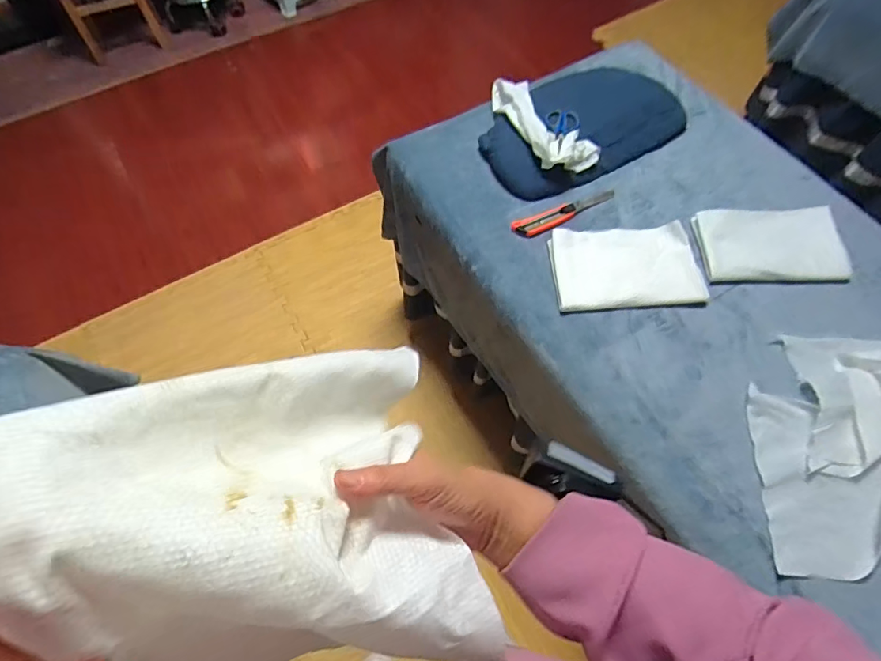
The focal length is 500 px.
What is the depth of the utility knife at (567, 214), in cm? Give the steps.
Edges: (512, 230), (613, 196)
Actual size parallel to the image plane ≈ 20.1 cm
Size in the image = √((613 - 512)² + (230 - 196)²) = 107 px
Depth = focal length × actual size / size in the image = 500 × 20.1 / 107 = 93.9 cm
